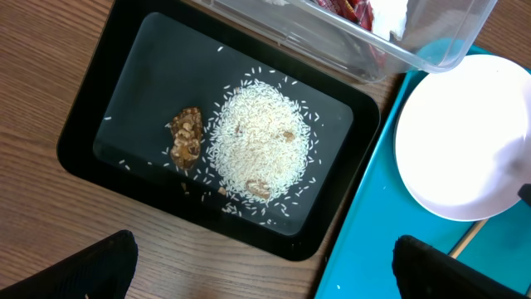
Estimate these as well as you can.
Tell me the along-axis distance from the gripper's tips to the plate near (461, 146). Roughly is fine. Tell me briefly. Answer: Still 22 centimetres.
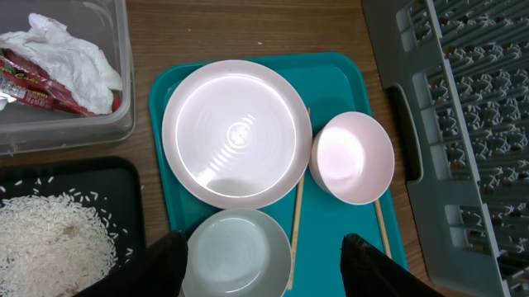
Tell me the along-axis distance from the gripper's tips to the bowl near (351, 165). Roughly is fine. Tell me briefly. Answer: Still 27 centimetres.
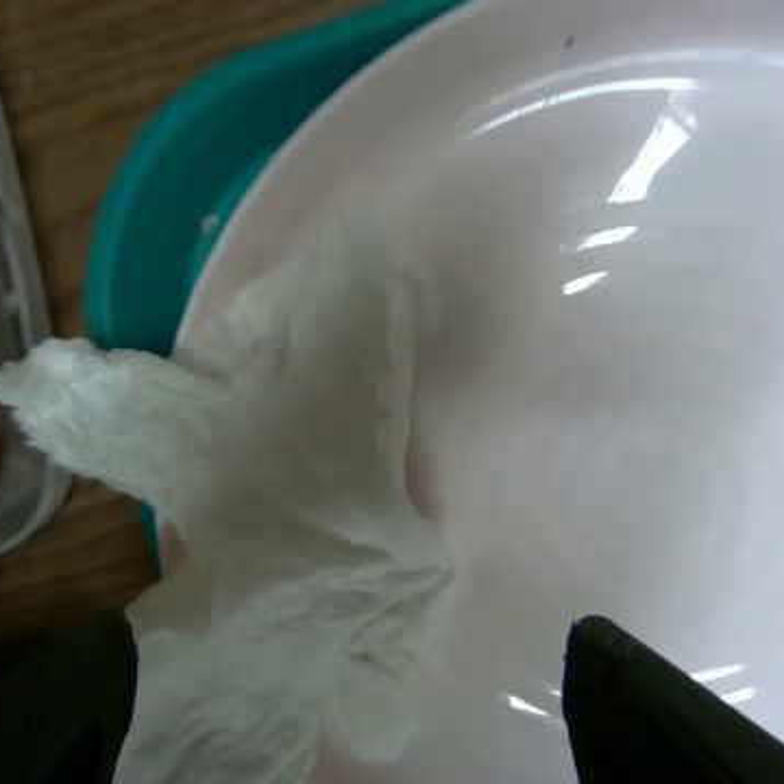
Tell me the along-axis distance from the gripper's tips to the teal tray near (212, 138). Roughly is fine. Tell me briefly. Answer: Still 7 centimetres.
